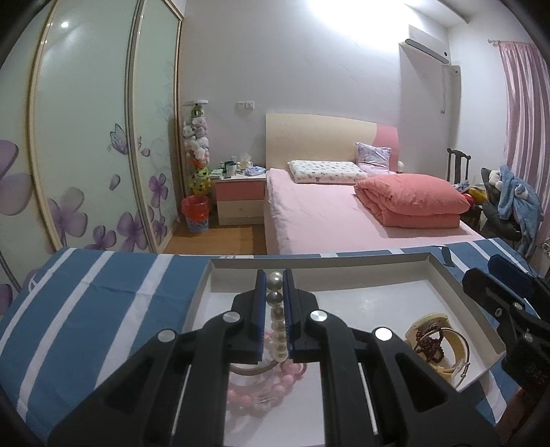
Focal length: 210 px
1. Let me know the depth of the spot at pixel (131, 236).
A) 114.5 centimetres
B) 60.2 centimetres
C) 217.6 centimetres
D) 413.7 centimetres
A
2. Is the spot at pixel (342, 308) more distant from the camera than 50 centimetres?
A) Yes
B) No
B
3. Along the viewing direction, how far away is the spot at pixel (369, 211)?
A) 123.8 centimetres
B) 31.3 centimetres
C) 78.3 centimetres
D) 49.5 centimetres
A
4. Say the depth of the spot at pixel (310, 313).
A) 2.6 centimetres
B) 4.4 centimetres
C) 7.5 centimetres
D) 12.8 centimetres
C
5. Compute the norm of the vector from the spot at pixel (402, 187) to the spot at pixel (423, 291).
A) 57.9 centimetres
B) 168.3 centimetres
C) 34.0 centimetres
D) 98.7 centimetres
D
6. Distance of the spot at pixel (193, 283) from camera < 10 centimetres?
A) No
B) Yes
A
